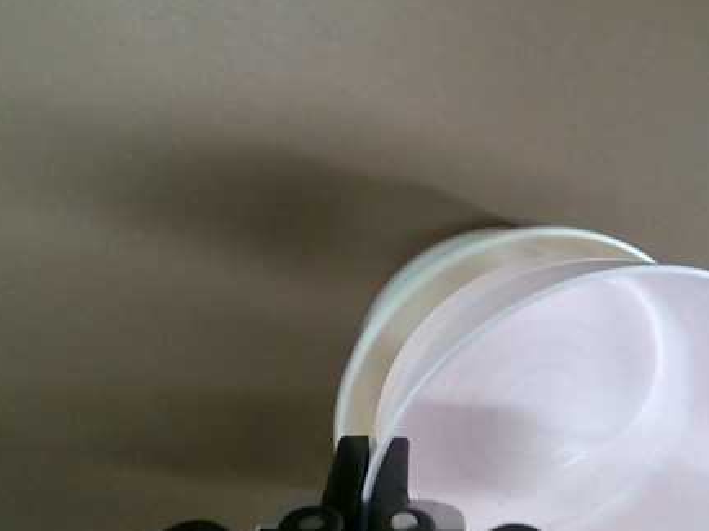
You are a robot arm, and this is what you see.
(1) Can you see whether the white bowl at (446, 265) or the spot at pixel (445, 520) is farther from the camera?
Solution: The white bowl at (446, 265) is farther.
